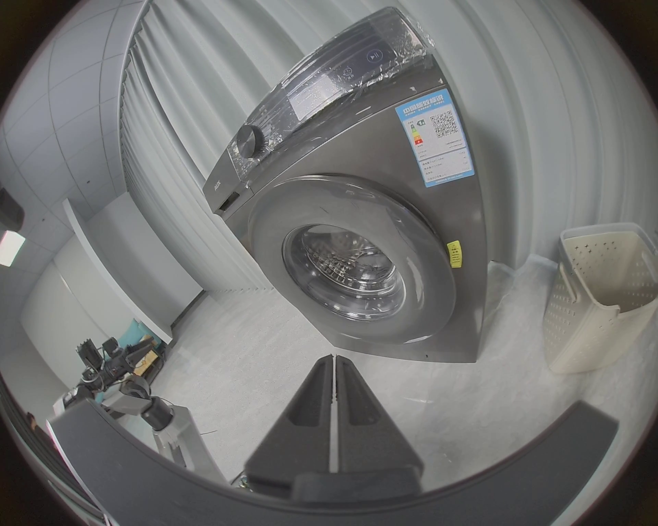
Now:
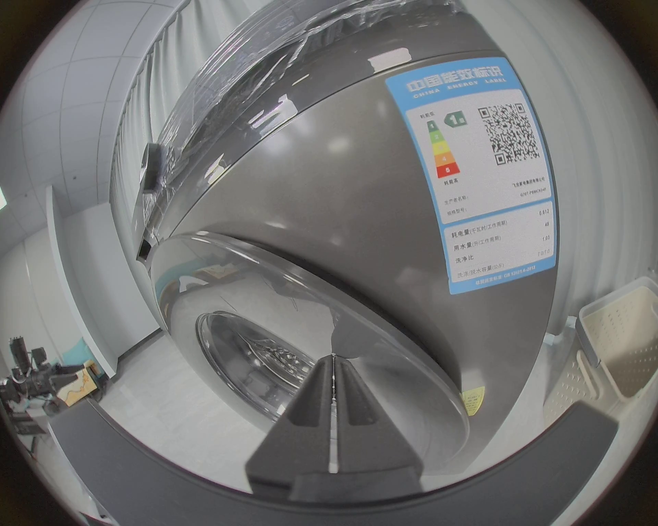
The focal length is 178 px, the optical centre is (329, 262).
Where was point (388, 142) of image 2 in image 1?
[401, 128]
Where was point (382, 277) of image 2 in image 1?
[403, 177]
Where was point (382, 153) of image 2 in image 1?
[399, 132]
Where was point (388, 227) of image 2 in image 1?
[404, 158]
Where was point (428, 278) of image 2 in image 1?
[421, 176]
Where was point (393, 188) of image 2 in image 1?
[404, 145]
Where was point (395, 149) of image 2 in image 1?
[404, 131]
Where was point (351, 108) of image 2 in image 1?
[387, 115]
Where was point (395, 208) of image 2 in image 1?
[406, 151]
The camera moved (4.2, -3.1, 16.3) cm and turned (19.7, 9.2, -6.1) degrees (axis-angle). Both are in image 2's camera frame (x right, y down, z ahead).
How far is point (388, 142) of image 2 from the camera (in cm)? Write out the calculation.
Same point in image 1: (401, 128)
Lens distortion: too large to triangulate
Depth ≈ 6.6 cm
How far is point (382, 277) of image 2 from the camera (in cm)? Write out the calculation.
Same point in image 1: (403, 177)
Lens distortion: too large to triangulate
Depth ≈ 9.0 cm
